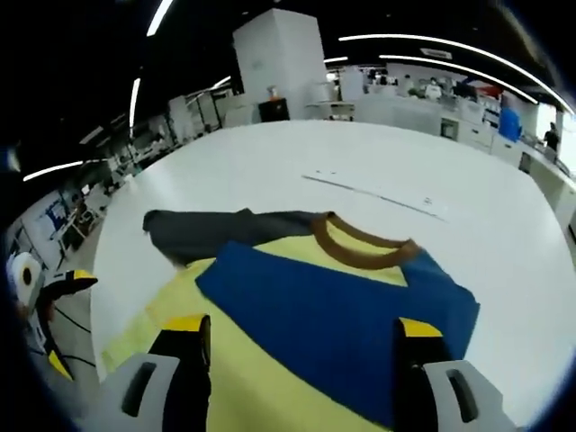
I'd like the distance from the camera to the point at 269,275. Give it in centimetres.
21.1 centimetres
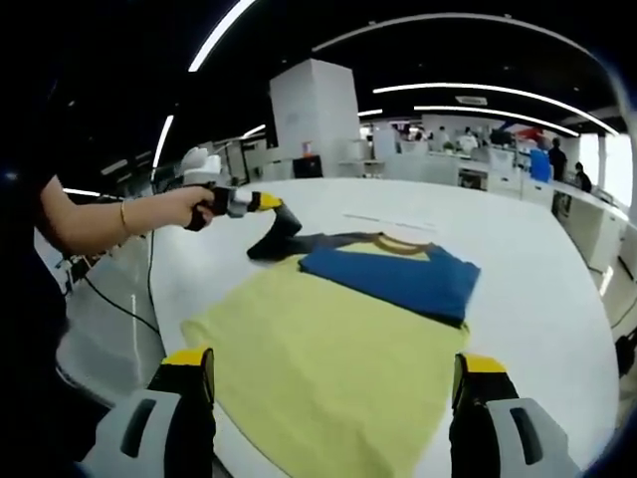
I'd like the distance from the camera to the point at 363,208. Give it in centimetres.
67.8 centimetres
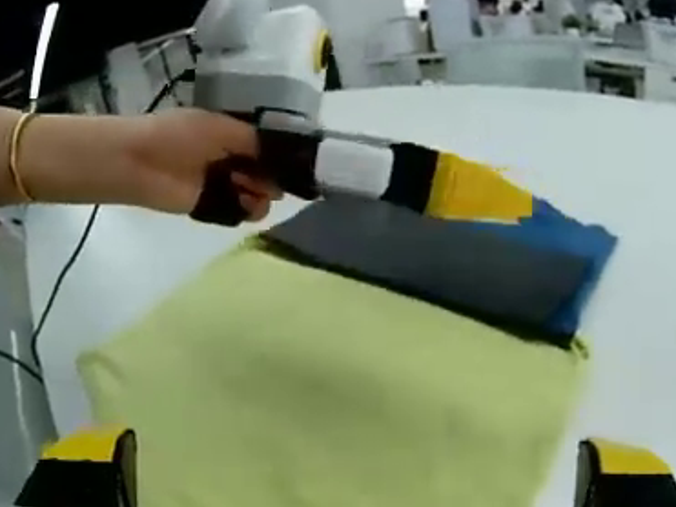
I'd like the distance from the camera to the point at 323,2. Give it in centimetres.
253.7 centimetres
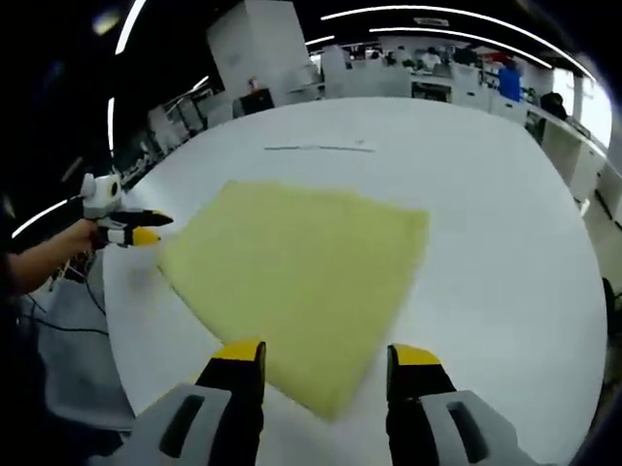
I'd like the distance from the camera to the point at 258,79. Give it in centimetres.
192.1 centimetres
